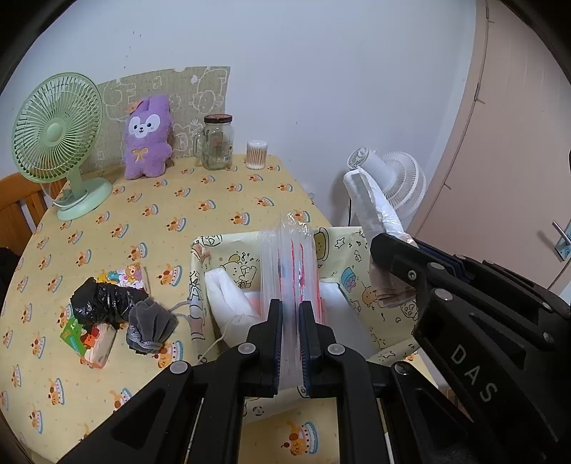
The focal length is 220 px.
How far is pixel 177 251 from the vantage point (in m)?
0.309

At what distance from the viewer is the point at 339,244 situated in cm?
25.3

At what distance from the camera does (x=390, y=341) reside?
203 millimetres

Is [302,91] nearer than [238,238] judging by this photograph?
No

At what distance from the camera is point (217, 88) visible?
460mm

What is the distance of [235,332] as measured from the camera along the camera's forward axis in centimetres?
16.2

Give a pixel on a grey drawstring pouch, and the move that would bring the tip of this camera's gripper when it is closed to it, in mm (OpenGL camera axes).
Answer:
[149, 324], offset (-136, -40, -47)

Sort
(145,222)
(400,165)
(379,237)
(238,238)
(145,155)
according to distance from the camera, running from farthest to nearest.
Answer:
(400,165)
(145,155)
(145,222)
(238,238)
(379,237)

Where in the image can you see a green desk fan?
[57,136]

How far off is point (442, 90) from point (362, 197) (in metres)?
1.104

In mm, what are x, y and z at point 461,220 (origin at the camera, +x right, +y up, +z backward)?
(864, 143, -836)

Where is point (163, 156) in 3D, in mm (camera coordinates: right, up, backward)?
(-311, 234, -452)

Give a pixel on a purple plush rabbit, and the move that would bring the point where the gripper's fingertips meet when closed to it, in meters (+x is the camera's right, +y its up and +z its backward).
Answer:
(148, 139), offset (-0.337, 0.301, -0.273)

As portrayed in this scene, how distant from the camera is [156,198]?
40.0 centimetres

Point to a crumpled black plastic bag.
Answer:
(103, 300)

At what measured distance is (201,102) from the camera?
0.474 meters

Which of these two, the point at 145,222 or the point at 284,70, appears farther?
the point at 284,70

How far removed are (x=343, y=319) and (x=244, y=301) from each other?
0.442 ft

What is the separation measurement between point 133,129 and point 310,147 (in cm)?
56.0

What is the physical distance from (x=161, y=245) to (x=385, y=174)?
658 millimetres

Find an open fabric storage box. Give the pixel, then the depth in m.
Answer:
[200, 282], 0.166 m

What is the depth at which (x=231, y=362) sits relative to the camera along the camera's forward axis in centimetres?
7.0

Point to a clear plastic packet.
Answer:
(287, 263)
